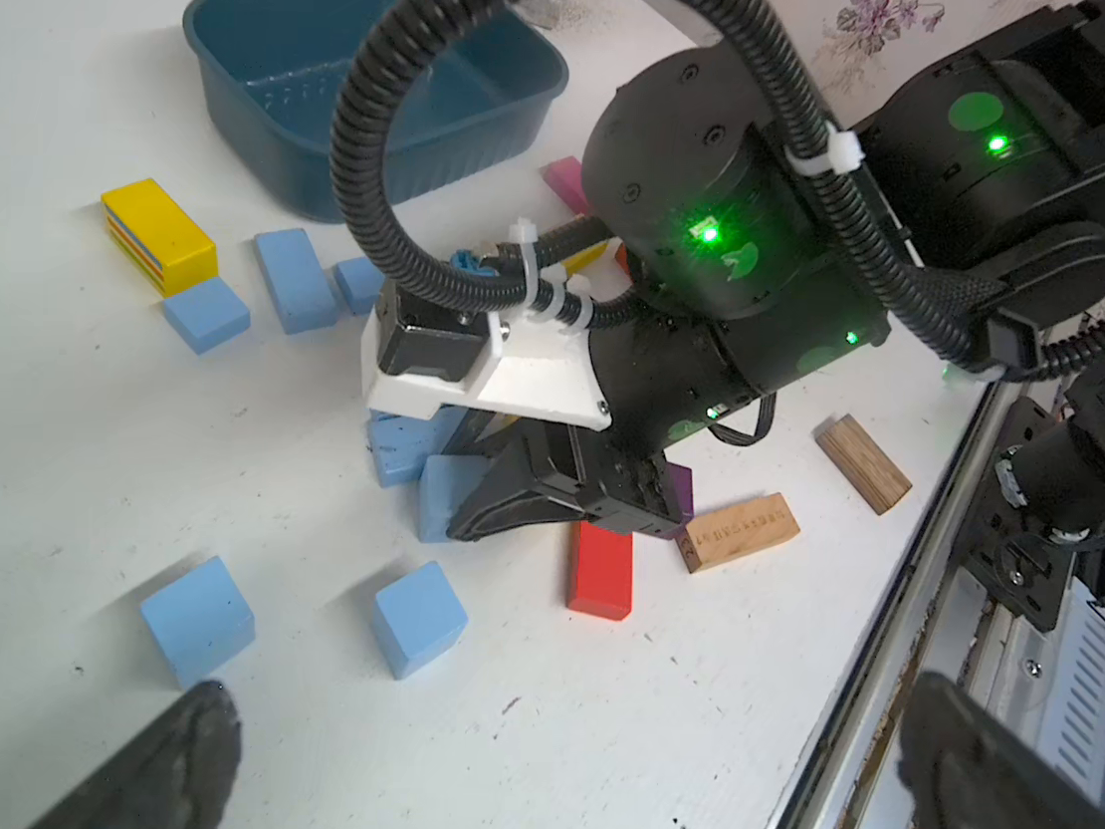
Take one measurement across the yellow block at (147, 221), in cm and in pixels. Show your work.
Actual size ≈ 6.3 cm
Endpoints: (119, 188), (199, 283)
Apparent size = √((199 − 119)² + (283 − 188)²) = 124 px
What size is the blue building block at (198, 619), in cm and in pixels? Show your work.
Actual size ≈ 3.5 cm
Endpoints: (177, 580), (223, 663)
Apparent size = √((223 − 177)² + (663 − 580)²) = 95 px
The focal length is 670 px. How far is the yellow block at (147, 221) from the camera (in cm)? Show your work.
Depth = focal length × actual size / apparent size = 670 × 6.3 / 124 = 34.0 cm
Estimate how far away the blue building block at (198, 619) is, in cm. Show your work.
Depth = focal length × actual size / apparent size = 670 × 3.5 / 95 = 24.7 cm
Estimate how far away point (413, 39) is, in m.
0.11
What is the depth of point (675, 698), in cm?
32.7
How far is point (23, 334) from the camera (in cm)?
32.5
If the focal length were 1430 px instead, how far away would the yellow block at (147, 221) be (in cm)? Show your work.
Depth = focal length × actual size / apparent size = 1430 × 6.3 / 124 = 72.7 cm
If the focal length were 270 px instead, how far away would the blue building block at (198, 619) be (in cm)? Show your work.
Depth = focal length × actual size / apparent size = 270 × 3.5 / 95 = 9.9 cm
